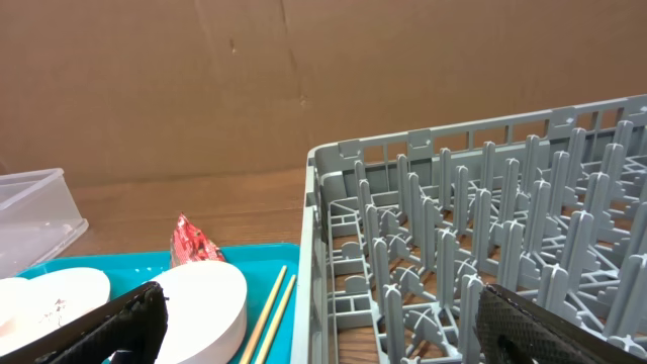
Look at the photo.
Say whether the bowl near column 197, row 298 is left of the gripper.
Yes
Distance the end effector must still advance to come level with the bowl near column 197, row 298?
About 17.9 cm
